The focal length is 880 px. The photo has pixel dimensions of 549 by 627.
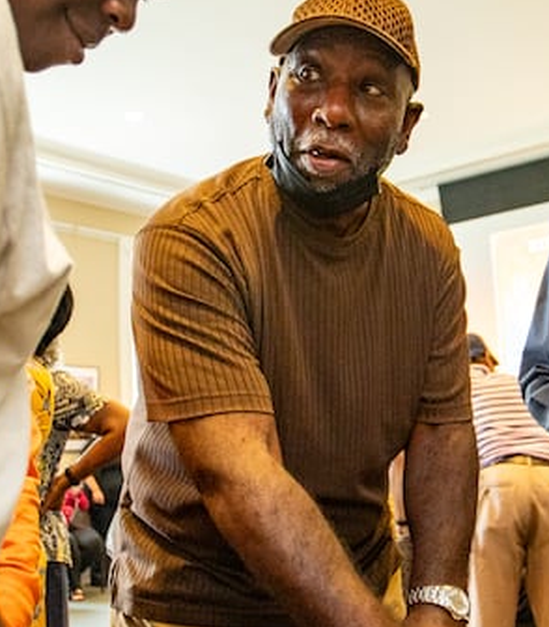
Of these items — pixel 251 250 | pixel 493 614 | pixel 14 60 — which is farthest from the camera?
pixel 493 614

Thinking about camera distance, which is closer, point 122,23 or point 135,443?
point 122,23

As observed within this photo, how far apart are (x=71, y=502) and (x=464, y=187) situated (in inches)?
176

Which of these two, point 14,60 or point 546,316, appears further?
point 546,316

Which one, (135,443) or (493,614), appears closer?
(135,443)

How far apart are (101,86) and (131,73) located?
0.32 metres

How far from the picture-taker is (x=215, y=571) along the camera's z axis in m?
1.26

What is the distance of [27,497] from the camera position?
56.8 inches

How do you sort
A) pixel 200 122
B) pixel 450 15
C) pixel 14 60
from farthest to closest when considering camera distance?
pixel 200 122 → pixel 450 15 → pixel 14 60

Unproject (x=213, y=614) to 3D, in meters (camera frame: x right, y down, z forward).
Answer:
(-0.08, 0.43, 1.25)

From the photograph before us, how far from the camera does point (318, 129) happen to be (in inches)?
53.2

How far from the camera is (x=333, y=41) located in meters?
1.37

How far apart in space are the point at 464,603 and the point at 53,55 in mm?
926

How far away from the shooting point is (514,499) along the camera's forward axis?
11.1 feet

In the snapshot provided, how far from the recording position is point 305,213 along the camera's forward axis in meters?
1.37

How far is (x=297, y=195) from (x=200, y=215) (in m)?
0.16

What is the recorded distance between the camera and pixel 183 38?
5543mm

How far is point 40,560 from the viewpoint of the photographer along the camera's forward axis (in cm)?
149

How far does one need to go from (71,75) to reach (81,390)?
4133 millimetres

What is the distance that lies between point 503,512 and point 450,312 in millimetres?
2136

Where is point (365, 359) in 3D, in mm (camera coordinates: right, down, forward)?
(139, 70, 1338)

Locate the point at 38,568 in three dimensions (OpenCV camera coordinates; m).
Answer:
(-0.38, 0.41, 1.45)

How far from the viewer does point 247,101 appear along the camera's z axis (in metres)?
6.53
